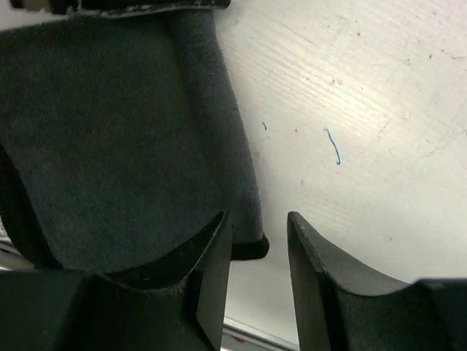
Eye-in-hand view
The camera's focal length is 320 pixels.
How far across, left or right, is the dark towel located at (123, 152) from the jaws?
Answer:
Left: 3.0 in.
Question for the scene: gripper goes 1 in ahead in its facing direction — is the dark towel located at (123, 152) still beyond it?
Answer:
Yes.
